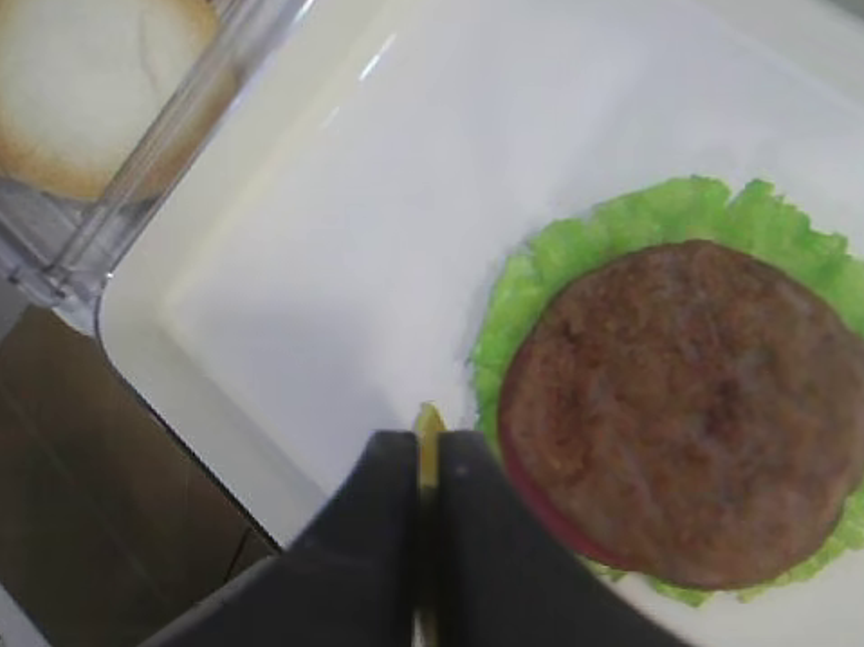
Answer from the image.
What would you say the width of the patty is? 8.8 centimeters.
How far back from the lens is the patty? 22.9 centimeters.
